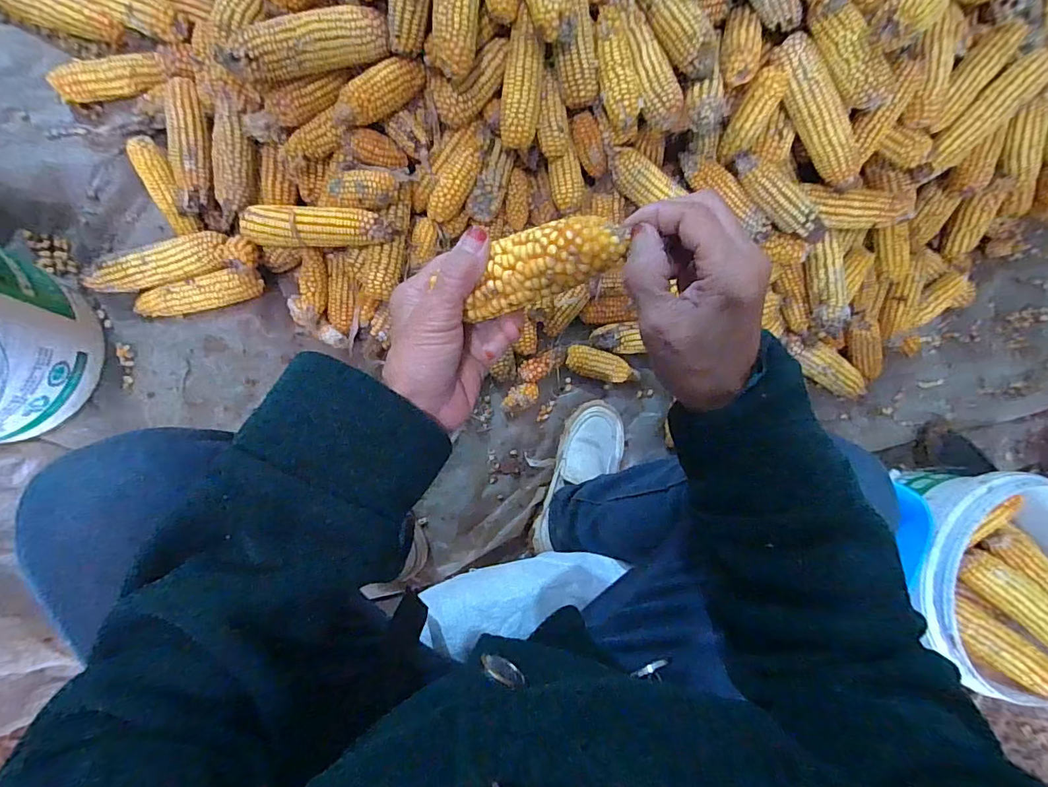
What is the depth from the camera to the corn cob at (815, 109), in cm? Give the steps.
Edge pixels: (784, 41), (851, 184)
Actual size parallel to the image plane ≈ 19.2 cm
Apparent size = √((851 - 784)² + (184 - 41)²) = 158 px
Focal length ≈ 490 px
Depth = focal length · actual size / apparent size = 490 · 19.2 / 158 = 59.5 cm
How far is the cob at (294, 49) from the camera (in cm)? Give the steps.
Edge pixels: (219, 60), (387, 27)
Actual size parallel to the image plane ≈ 18.4 cm
Apparent size = √((387 - 219)² + (60 - 27)²) = 171 px
Depth = focal length · actual size / apparent size = 490 · 18.4 / 171 = 52.7 cm
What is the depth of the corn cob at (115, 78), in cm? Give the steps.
Edge pixels: (50, 85), (167, 71)
Actual size parallel to the image plane ≈ 14.8 cm
Apparent size = √((167 - 50)² + (85 - 71)²) = 118 px
Depth = focal length · actual size / apparent size = 490 · 14.8 / 118 = 61.5 cm
